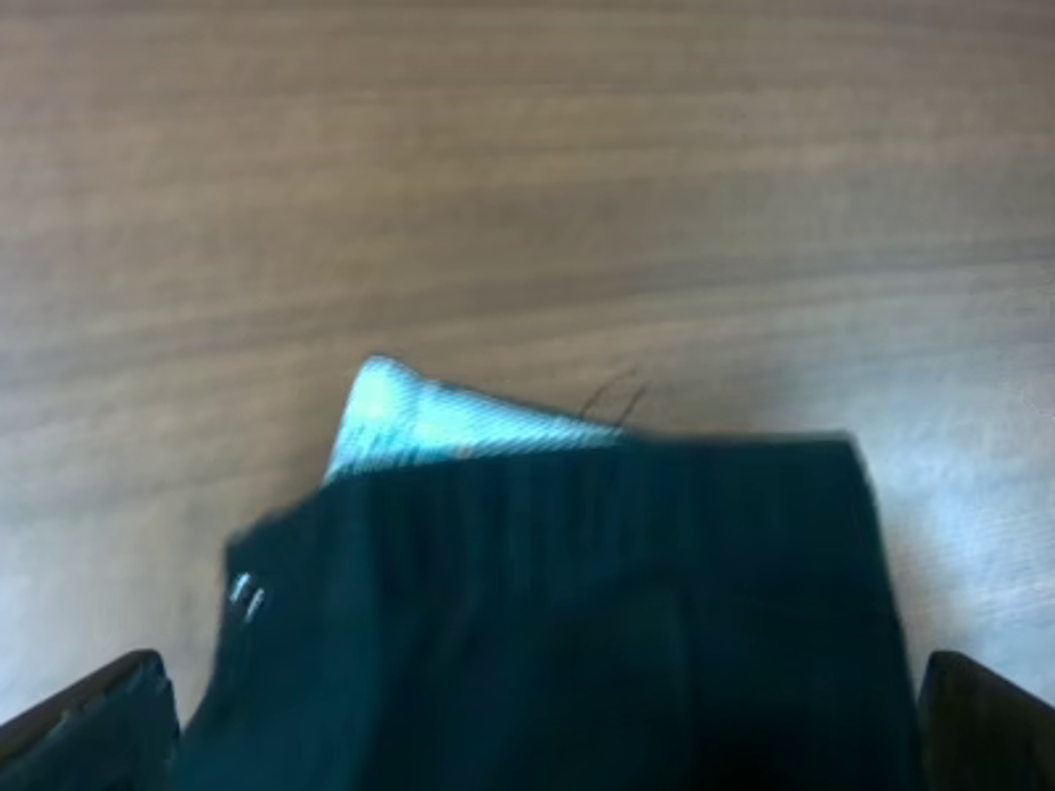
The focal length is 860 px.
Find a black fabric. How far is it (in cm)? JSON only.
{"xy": [565, 668], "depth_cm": 29.1}
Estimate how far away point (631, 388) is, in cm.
32.9
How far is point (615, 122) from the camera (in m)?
0.362
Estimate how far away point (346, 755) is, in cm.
26.6
